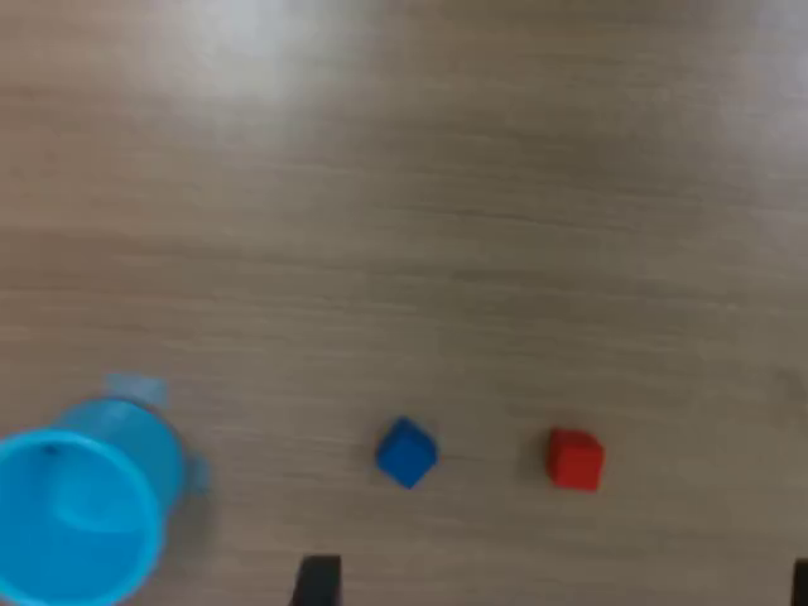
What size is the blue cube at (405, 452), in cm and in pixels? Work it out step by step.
Real size ≈ 3.1 cm
Endpoints: (385, 437), (428, 470)
Size in pixels = √((428 - 385)² + (470 - 437)²) = 54 px
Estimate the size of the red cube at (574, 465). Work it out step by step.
Real size ≈ 3.2 cm
Endpoints: (571, 487), (579, 432)
Size in pixels = √((579 - 571)² + (487 - 432)²) = 56 px
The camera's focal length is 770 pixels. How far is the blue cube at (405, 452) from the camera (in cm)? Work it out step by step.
Distance = focal length × real size / size in pixels = 770 × 3.1 / 54 = 44.2 cm
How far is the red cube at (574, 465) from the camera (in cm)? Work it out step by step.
Distance = focal length × real size / size in pixels = 770 × 3.2 / 56 = 44.0 cm
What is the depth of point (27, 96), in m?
0.413
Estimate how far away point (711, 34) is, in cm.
41.2
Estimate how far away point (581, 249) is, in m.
0.433
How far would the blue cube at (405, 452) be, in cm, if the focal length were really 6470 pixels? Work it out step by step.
Distance = focal length × real size / size in pixels = 6470 × 3.1 / 54 = 371.4 cm
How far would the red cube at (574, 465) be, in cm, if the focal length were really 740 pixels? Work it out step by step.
Distance = focal length × real size / size in pixels = 740 × 3.2 / 56 = 42.3 cm
